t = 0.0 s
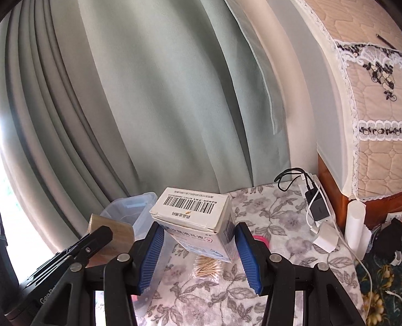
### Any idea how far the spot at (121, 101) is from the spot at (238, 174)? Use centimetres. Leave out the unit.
40.0

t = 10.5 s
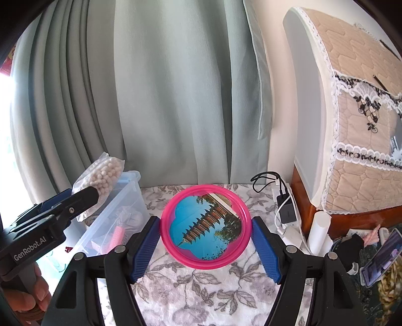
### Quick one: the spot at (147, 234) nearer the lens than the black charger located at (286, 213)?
yes

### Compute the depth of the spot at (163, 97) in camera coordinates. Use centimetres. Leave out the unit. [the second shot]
40.9

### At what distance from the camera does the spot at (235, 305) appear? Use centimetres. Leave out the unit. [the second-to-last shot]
22.2

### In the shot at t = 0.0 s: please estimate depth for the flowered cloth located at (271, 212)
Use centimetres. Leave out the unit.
40.6

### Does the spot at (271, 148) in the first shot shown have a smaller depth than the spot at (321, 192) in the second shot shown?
no

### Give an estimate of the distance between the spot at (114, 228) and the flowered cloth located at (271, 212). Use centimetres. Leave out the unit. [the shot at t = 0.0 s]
37.9

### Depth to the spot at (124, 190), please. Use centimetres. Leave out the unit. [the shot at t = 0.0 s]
61.5

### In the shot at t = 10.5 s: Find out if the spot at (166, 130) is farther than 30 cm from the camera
yes

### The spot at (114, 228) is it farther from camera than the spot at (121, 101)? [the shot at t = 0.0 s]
no

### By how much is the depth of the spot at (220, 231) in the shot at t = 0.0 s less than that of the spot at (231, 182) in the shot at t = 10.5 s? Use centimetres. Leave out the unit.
46.7

